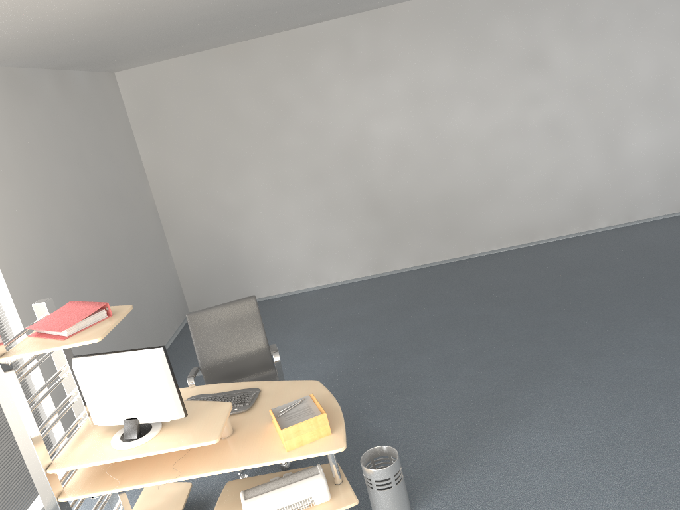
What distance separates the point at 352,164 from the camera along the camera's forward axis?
6.86 meters

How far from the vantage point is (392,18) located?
6.41 m

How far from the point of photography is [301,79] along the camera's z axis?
6609 millimetres

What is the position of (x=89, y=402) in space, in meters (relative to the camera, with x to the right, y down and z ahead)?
(-1.24, 0.73, 2.90)

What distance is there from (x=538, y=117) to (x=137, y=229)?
463 cm

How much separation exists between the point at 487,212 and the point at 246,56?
330cm

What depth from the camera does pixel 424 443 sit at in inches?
149

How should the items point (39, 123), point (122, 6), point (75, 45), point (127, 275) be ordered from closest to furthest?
1. point (122, 6)
2. point (75, 45)
3. point (39, 123)
4. point (127, 275)

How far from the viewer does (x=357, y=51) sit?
256 inches

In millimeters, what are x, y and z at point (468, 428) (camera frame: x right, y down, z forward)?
(835, 1128, 3825)

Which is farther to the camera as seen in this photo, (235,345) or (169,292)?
(169,292)

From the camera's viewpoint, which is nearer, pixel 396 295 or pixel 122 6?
pixel 122 6

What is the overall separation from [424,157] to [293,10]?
2.38 meters

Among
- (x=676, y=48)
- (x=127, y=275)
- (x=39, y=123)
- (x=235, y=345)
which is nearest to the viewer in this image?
(x=235, y=345)

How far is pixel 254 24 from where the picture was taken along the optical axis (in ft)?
17.7

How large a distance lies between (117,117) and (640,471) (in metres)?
5.89

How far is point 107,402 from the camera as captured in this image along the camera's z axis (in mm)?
2856

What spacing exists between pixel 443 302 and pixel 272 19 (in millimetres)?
3167

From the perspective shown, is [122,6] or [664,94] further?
[664,94]

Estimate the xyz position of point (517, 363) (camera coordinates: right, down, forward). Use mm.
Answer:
(1351, 826, 4478)

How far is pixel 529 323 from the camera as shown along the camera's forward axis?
16.7 ft

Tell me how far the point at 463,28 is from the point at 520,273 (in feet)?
8.96

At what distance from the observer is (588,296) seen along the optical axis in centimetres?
533
